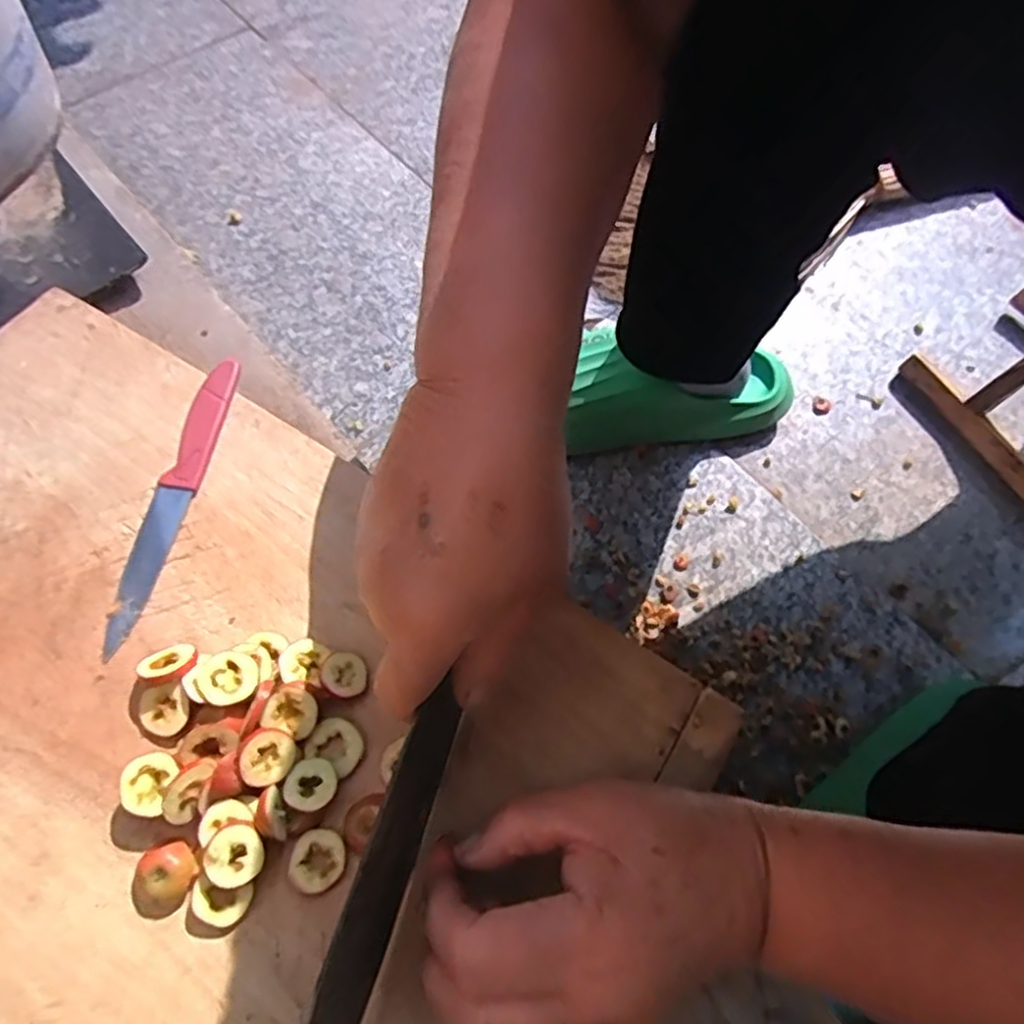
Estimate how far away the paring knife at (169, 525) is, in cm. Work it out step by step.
Edges: (232, 360), (102, 662)
Real size across the line of sight ≈ 17.2 cm
Size in the image = √((232 - 102)² + (662 - 360)²) = 329 px
Focal length ≈ 700 px
Distance from the camera = focal length × real size / size in the image = 700 × 17.2 / 329 = 36.6 cm
